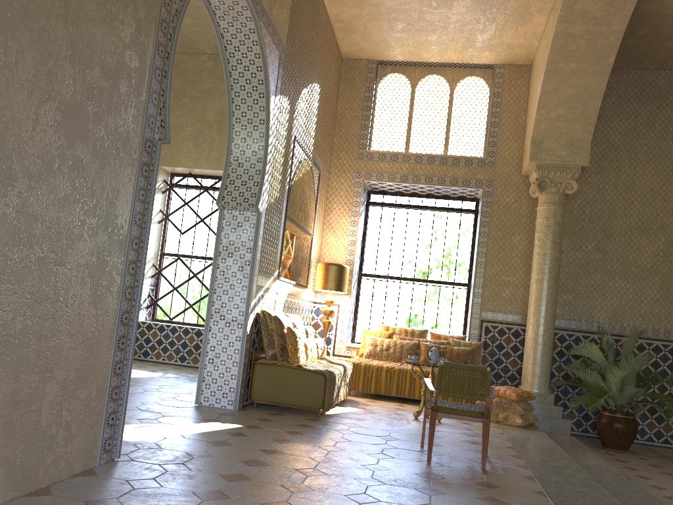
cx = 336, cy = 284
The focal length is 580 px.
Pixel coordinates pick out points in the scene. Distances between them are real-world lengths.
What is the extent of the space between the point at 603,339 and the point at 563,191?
3217mm

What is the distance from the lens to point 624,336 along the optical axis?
12.8 meters

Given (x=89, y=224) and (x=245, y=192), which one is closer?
(x=89, y=224)

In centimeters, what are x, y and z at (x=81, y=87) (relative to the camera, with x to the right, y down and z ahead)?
(-198, -153, 451)

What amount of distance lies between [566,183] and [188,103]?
30.8 feet

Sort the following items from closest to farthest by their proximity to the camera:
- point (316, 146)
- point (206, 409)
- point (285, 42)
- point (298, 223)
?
point (206, 409) < point (285, 42) < point (298, 223) < point (316, 146)

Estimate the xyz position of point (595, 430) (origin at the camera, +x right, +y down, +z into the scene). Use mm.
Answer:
(5682, 3184, 12753)

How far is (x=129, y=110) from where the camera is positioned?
521cm

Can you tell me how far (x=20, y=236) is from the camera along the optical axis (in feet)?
13.2

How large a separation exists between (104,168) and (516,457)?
6.23 m

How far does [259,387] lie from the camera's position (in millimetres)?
9309

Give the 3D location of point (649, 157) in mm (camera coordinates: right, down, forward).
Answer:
(6990, -2851, 13016)

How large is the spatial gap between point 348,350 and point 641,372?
21.2 ft

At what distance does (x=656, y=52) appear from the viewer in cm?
1239

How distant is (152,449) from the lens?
241 inches

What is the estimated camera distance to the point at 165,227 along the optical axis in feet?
50.6

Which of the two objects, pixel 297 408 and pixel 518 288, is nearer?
pixel 297 408

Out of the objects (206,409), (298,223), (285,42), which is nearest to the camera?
(206,409)

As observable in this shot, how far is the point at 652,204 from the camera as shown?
1293 centimetres

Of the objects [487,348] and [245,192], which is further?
[487,348]

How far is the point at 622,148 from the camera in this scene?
13119 millimetres

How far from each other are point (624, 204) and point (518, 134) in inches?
112

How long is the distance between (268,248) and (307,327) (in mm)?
2247
